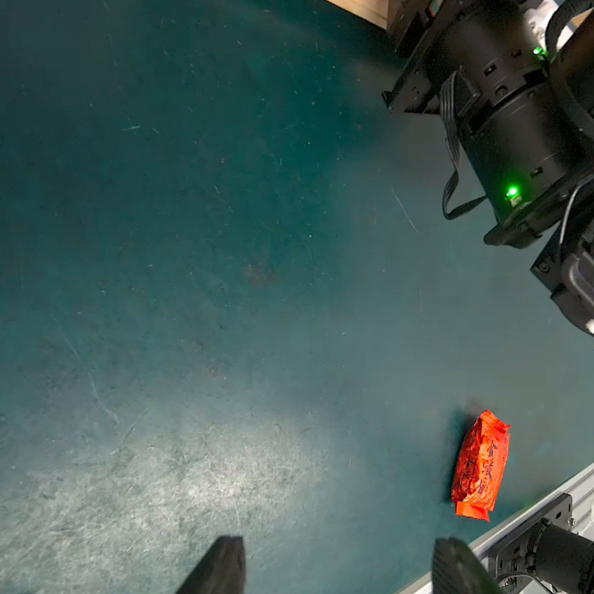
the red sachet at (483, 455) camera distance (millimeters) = 378
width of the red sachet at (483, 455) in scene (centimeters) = 4.7
